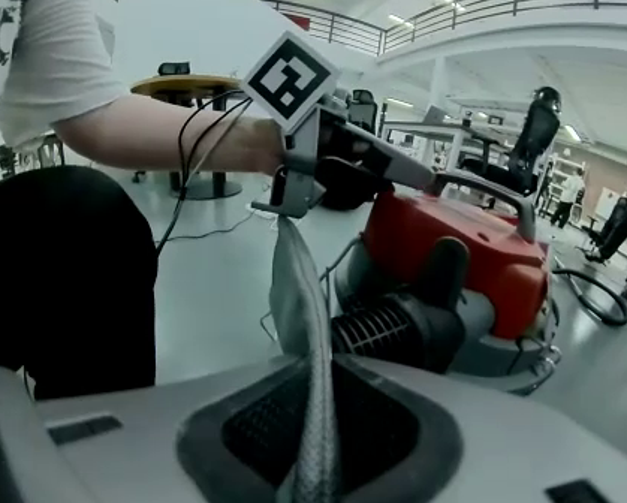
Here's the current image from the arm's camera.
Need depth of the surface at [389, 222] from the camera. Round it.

Its depth is about 21 centimetres.

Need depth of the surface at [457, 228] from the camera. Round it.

Its depth is about 16 centimetres.

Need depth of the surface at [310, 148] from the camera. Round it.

Its depth is about 19 centimetres.

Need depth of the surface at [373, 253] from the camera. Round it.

Its depth is about 23 centimetres.

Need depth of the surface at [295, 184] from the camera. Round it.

Its depth is about 22 centimetres.

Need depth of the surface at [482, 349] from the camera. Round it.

Its depth is about 15 centimetres.

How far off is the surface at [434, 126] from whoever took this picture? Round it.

I'd say 164 centimetres.

